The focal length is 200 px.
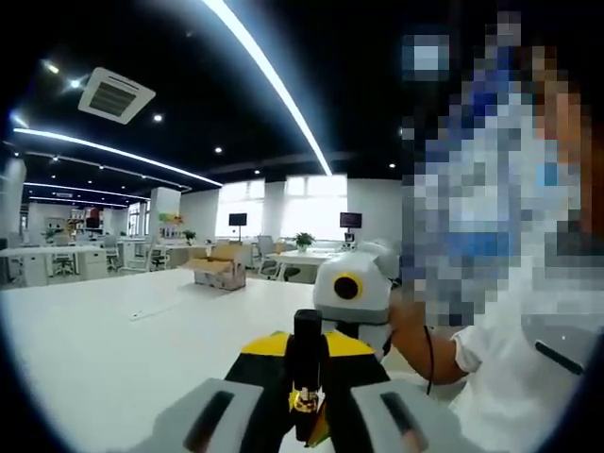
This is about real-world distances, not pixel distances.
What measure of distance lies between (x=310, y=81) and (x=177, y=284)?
2.583 meters

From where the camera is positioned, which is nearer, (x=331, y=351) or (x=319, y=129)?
(x=331, y=351)

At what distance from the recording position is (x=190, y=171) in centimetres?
425.2

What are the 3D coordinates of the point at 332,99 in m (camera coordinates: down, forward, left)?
(-1.972, 2.314, -0.374)

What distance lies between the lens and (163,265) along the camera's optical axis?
12.103 ft

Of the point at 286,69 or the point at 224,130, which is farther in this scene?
the point at 224,130

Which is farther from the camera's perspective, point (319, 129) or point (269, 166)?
point (269, 166)

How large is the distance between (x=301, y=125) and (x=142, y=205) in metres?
5.871

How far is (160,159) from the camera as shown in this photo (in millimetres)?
3464

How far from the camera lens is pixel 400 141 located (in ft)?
10.545

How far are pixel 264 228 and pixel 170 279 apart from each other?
4.285 meters

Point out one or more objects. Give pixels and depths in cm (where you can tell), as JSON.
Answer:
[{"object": "table", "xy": [113, 350]}, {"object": "cap", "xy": [308, 350], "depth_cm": 9.7}, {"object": "cardboard box", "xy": [215, 271], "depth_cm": 72.2}]

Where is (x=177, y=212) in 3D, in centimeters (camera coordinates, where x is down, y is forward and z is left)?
(-63.7, 418.5, 319.2)

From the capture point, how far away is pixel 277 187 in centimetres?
516.4

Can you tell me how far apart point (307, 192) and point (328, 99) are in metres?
2.768

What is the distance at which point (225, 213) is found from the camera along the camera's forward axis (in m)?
5.246

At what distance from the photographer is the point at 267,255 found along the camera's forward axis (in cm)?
256.9

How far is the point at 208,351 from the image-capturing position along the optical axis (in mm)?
329
